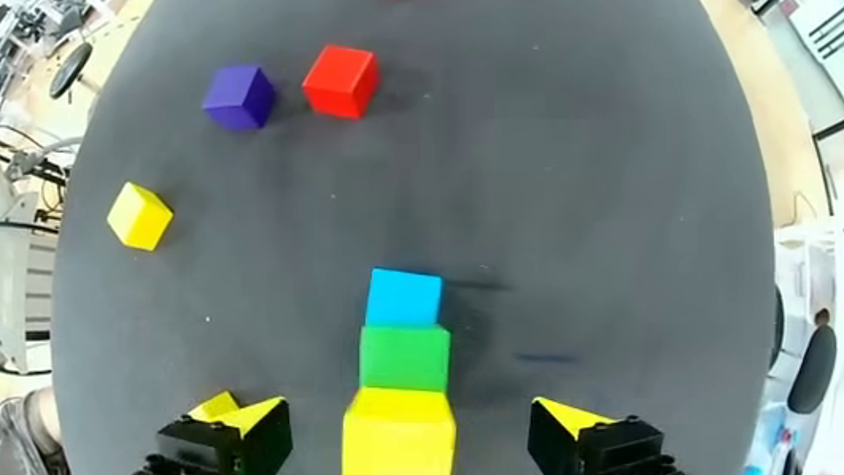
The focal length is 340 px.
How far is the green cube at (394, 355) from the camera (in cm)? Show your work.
Real span ≈ 3.0 cm
Opposite edges: (361, 354), (449, 359)
Span in pixels = sqrt((449 - 361)^2 + (359 - 354)^2) = 88 px
Distance from the camera = focal length * real span / span in pixels = 340 * 3.0 / 88 = 11.6 cm
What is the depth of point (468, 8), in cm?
18.2
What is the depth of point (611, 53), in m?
0.180
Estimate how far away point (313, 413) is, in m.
0.167
